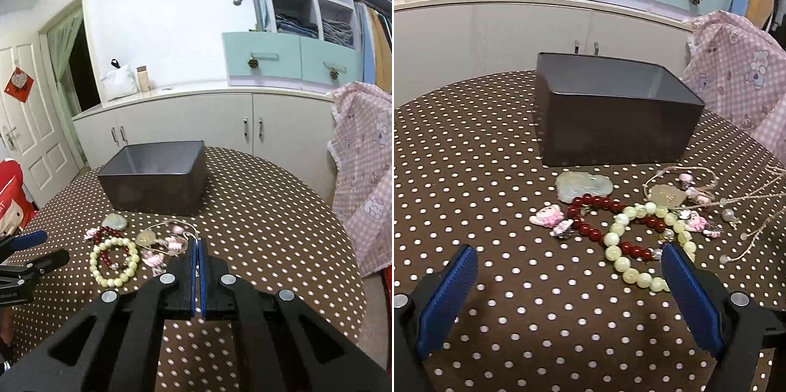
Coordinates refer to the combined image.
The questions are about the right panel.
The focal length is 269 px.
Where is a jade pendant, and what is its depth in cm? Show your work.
Location: (583, 185)
Edges: (556, 186), (612, 189)
Span in the image = sqrt((612 - 556)^2 + (189 - 186)^2) = 56 px
True span: about 4.3 cm
Depth = focal length * true span / span in the image = 269 * 4.3 / 56 = 20.7 cm
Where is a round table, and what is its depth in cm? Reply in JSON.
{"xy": [438, 189], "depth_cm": 18.6}
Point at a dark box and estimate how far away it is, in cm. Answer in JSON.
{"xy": [613, 115], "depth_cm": 20.0}
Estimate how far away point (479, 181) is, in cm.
19.8
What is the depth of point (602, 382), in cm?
10.7
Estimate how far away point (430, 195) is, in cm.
18.1
